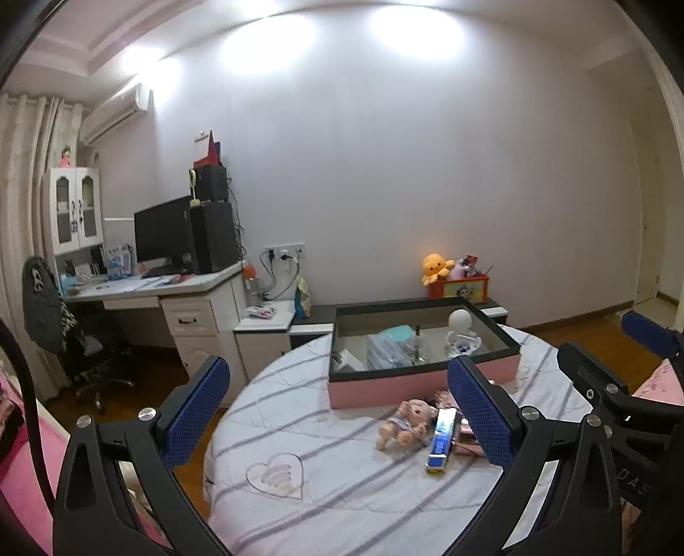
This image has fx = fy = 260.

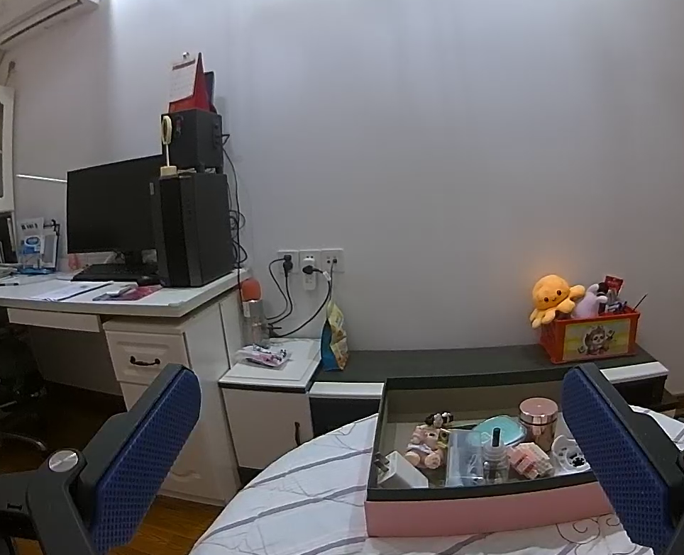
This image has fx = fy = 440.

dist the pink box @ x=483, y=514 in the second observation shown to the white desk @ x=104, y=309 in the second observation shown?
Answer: 1.21 m
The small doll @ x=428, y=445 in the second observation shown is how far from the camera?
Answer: 0.42 m
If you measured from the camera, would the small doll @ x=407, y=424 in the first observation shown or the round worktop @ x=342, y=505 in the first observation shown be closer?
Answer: the round worktop
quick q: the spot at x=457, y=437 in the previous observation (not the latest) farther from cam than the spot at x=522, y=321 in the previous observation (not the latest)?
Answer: no
